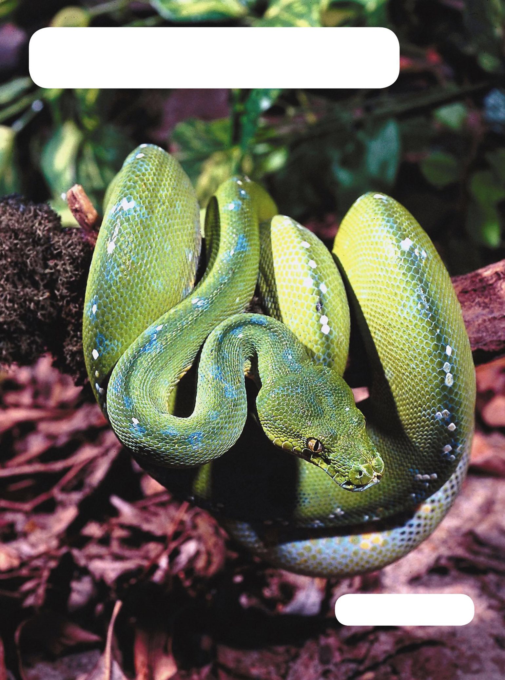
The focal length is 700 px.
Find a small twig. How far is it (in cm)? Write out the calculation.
Location: (84, 212)
Edge pixels: (73, 185), (95, 242)
Apparent span = sqrt((95 - 73)^2 + (242 - 185)^2) = 61 px
Actual span ≈ 2.3 cm
Depth = focal length * actual span / apparent span = 700 * 2.3 / 61 = 26.4 cm
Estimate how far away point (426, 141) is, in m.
0.38
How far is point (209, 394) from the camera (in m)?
0.21
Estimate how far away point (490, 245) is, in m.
0.37
